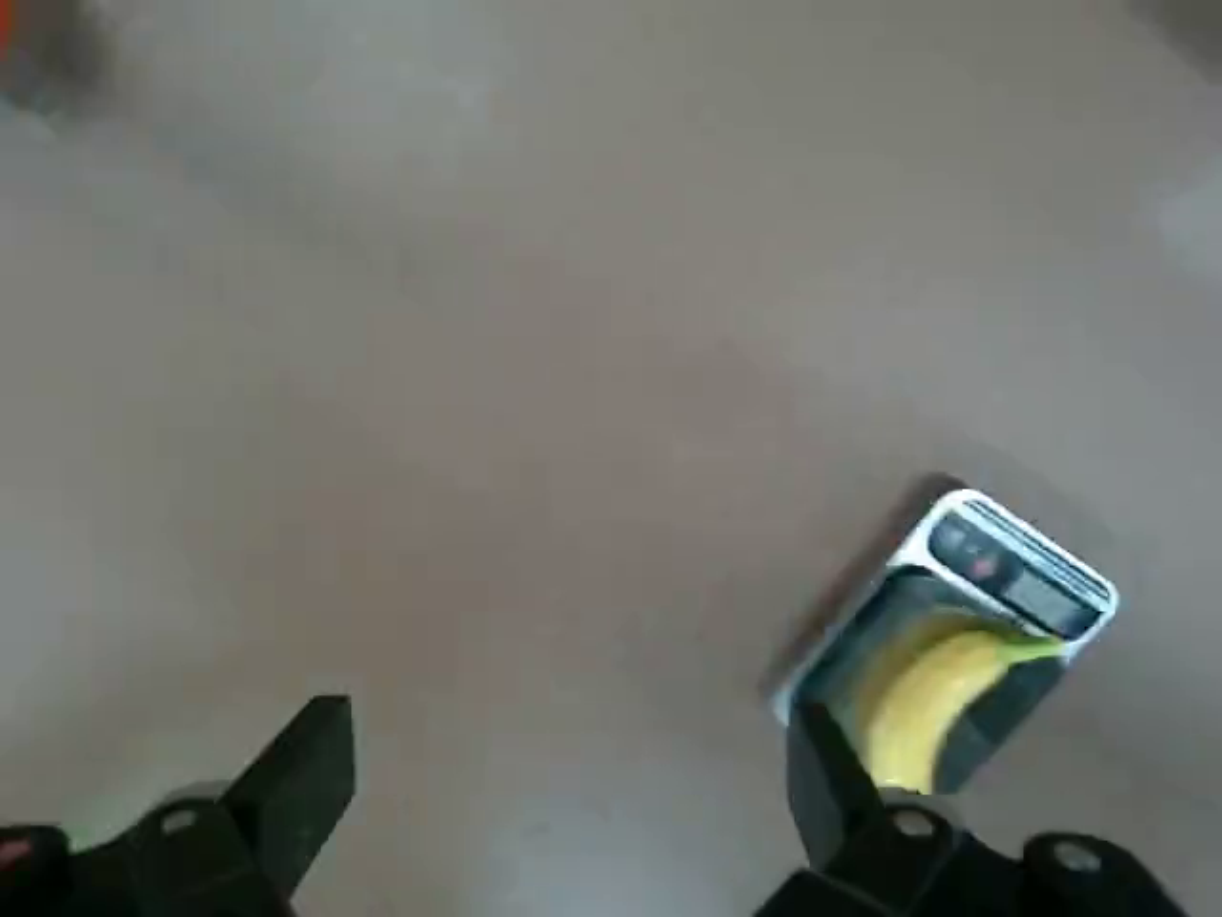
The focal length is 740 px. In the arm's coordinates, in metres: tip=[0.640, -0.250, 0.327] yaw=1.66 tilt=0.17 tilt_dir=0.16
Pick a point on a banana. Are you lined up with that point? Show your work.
Banana: pixel (913, 715)
Spot straight below the gripper: (603, 394)
Gap right in the picture ~ 0.202 m
Gap up in the picture ~ -0.204 m
Picture right, in the arm's axes = (cos(yaw), sin(yaw)) = (cos(1.66), sin(1.66)) = (-0.089, 0.996)
Picture up, in the arm's axes = (-sin(yaw), cos(yaw)) = (-0.996, -0.089)
Move = gap right * picture right + gap up * picture up = 0.202 * (-0.089, 0.996) + (-0.204) * (-0.996, -0.089) = (0.185, 0.219) m
Target = tip + move = (0.640, -0.250) + (0.185, 0.219) = (0.825, -0.031) m
Length of the move = sqrt(0.185**2 + 0.219**2) = 0.287 m
Lined up (within 0.02 m)? 0.287 >= 0.02, so no
